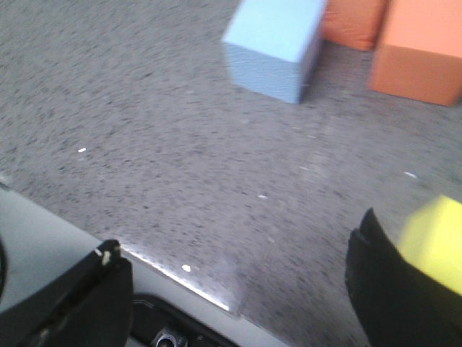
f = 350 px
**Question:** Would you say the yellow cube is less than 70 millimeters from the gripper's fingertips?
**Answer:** no

